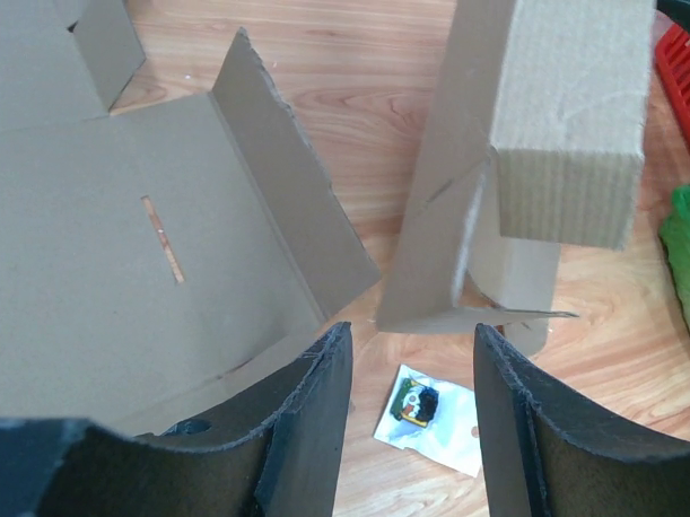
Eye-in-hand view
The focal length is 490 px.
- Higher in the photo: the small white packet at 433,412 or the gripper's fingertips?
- The gripper's fingertips.
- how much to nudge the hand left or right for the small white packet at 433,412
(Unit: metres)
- 0.01 metres to the right.
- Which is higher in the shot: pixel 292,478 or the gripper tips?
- The gripper tips.
